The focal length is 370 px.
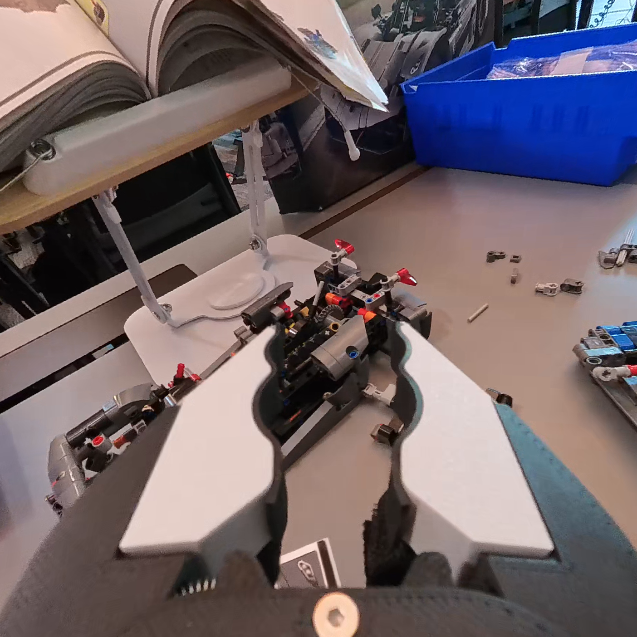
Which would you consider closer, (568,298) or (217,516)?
(217,516)

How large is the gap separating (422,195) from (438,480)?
1.568ft

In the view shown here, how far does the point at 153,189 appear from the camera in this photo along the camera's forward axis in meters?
1.213

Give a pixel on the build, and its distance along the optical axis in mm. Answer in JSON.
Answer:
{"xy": [105, 438], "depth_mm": 226}

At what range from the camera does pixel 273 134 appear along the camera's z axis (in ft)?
1.613

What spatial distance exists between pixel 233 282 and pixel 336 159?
0.767 ft

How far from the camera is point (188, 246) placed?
0.553 meters

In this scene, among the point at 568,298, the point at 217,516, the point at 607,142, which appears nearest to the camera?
the point at 217,516

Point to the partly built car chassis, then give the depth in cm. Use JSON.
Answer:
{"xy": [327, 344], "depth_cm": 24.0}

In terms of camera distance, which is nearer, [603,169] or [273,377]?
[273,377]

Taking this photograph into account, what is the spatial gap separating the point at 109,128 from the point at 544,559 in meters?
0.283

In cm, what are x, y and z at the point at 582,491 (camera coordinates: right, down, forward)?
(5.1, 3.4, 6.4)

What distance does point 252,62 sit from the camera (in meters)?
0.299

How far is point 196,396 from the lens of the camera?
95 millimetres

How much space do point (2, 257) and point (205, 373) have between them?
134.7cm

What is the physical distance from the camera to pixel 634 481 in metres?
0.168

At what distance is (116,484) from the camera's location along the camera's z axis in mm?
70

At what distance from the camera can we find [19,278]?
4.389 ft

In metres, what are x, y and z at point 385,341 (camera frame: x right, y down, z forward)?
(0.055, 0.021, 0.291)
